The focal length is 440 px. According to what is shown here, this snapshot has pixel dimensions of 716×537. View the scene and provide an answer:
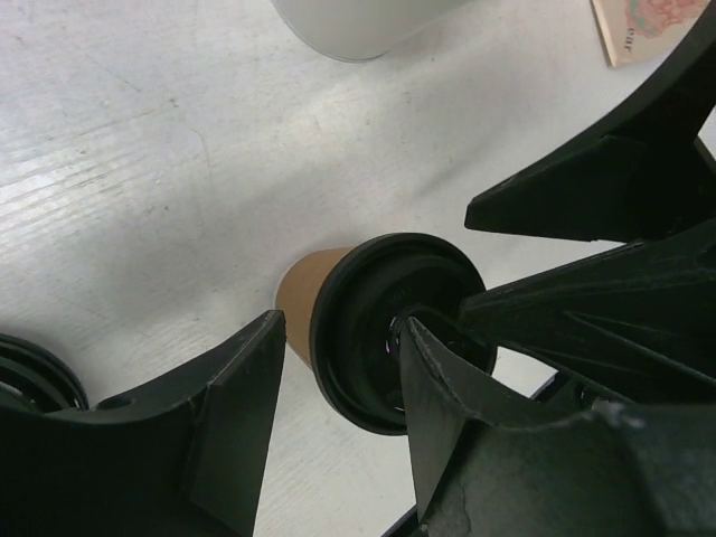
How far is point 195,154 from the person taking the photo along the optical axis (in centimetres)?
22.9

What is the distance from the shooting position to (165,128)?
0.722 feet

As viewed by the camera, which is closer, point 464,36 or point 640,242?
point 640,242

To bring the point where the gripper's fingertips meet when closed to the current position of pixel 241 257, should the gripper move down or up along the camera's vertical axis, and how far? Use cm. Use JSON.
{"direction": "up", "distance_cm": 2.6}

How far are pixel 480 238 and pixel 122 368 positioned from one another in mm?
255

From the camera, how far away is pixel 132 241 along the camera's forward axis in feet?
0.715

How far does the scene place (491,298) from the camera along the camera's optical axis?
0.500ft

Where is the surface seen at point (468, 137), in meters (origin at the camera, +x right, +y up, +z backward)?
(0.082, 0.100, -0.321)

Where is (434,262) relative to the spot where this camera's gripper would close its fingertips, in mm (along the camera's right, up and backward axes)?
(37, 22, -31)

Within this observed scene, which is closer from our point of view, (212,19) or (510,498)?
(510,498)

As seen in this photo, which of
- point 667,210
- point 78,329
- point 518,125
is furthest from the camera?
point 518,125

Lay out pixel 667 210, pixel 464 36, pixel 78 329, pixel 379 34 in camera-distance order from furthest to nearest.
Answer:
pixel 464 36 → pixel 379 34 → pixel 78 329 → pixel 667 210

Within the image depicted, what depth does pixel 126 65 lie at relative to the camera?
0.686ft

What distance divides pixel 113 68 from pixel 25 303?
117mm

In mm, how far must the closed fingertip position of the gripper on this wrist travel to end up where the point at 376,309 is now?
26

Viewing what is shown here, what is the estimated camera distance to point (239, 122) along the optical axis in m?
0.239

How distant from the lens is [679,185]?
0.578 ft

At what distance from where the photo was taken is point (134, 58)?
0.210 metres

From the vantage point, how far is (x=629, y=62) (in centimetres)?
41.2

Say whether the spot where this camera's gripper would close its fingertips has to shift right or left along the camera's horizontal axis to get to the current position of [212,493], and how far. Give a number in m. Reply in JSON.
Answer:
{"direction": "left", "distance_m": 0.021}

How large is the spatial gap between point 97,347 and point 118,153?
0.095m

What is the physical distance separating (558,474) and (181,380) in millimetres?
72

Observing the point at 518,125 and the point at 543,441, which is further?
the point at 518,125

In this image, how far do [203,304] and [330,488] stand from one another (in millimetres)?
152

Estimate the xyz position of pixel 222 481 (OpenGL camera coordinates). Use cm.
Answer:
(-2.6, -4.1, -8.6)

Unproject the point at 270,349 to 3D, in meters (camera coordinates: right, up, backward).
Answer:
(-0.025, -0.022, -0.129)

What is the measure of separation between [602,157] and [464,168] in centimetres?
15.2
